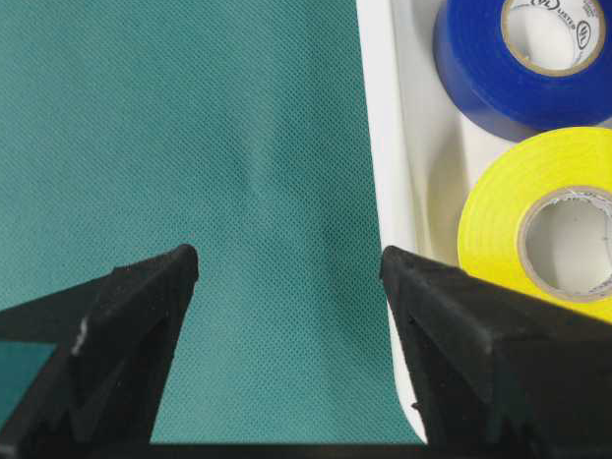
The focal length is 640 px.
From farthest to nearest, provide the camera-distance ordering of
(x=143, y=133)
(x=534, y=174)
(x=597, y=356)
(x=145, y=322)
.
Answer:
(x=143, y=133) → (x=534, y=174) → (x=145, y=322) → (x=597, y=356)

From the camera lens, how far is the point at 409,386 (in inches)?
7.17

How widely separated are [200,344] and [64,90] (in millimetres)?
102

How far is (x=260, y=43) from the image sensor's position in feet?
0.771

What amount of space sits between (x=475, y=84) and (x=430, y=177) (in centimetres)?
3.6

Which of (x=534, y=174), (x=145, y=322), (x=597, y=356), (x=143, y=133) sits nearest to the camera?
(x=597, y=356)

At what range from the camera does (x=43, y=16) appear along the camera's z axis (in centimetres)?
23.1

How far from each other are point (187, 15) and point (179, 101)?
3.3 centimetres

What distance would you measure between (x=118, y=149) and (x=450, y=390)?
15.3cm

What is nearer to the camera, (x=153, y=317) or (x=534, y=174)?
(x=153, y=317)

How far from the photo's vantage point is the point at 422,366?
12.6cm

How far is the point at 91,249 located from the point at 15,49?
3.04 inches

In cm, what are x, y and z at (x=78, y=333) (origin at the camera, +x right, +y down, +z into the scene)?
(-3.3, 1.5, 9.2)

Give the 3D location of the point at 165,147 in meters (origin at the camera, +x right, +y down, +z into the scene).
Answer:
(-0.050, -0.029, 0.228)

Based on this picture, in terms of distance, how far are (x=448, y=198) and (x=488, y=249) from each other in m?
0.031

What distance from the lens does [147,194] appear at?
225 mm

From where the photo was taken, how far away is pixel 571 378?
0.261 feet

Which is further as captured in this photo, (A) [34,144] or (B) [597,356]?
(A) [34,144]

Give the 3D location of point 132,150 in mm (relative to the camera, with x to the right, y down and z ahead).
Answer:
(-62, -28, 227)

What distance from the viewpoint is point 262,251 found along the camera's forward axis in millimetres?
225

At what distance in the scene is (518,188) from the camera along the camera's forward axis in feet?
0.676

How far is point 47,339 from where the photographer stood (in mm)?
90
